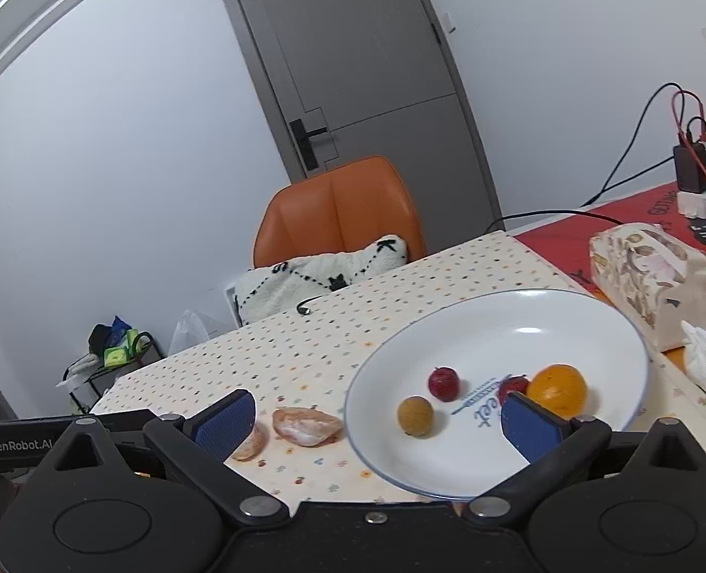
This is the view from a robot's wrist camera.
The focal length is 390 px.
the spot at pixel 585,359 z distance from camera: 24 centimetres
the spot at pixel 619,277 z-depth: 27 centimetres
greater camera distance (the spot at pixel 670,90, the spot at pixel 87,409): the spot at pixel 87,409
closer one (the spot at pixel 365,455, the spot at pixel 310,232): the spot at pixel 365,455
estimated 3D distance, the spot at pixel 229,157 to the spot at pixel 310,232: 87 centimetres
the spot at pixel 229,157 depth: 165 centimetres
